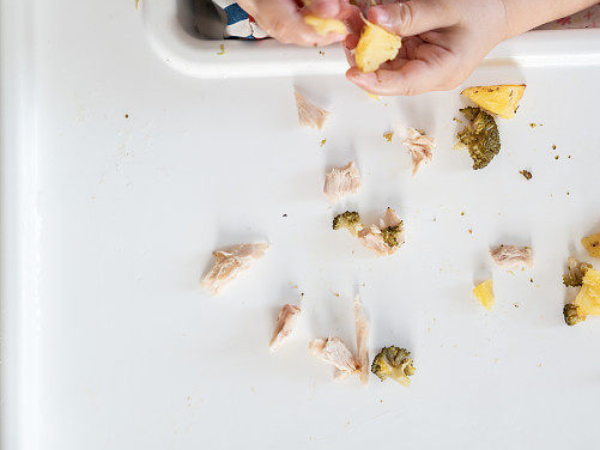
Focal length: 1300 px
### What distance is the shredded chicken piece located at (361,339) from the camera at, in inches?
That's 27.5 in.

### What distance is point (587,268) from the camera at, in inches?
That's 27.4 in.

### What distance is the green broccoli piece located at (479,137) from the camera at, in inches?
That's 27.4 in.

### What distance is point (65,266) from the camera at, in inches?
That's 27.7 in.

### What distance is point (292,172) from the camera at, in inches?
That's 27.7 in.

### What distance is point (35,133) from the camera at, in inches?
That's 27.9 in.

